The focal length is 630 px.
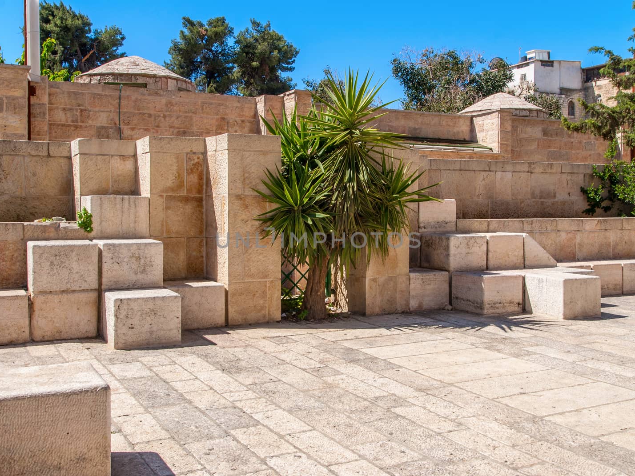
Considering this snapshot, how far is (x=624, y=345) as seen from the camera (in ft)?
21.2

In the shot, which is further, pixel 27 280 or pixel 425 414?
pixel 27 280

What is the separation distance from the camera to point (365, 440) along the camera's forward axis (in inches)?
151

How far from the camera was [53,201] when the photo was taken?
7902 mm

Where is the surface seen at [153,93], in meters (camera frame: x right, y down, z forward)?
(-3.16, -2.79, 12.07)

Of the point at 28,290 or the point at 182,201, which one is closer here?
the point at 28,290

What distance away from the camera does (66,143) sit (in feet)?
26.1

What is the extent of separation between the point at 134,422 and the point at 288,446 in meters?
1.08

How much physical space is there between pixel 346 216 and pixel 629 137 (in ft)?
34.8

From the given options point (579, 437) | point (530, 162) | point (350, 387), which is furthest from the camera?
point (530, 162)

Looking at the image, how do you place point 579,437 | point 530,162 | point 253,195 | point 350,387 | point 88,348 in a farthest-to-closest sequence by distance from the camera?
point 530,162, point 253,195, point 88,348, point 350,387, point 579,437

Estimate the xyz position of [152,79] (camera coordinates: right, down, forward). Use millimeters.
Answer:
(-4178, -4015, 15885)

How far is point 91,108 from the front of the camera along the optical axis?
11.6m

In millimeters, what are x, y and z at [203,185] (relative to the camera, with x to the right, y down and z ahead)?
(-1397, -643, 7697)

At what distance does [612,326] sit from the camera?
7.45 metres

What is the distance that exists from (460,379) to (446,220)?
4.27 m

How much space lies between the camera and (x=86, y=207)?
6.98 meters

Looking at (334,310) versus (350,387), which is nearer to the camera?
(350,387)

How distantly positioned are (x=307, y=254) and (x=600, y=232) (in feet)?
19.2

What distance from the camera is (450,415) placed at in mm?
4306

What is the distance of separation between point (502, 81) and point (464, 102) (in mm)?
3313

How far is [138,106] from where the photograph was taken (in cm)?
1202

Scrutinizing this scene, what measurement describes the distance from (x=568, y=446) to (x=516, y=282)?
15.3ft
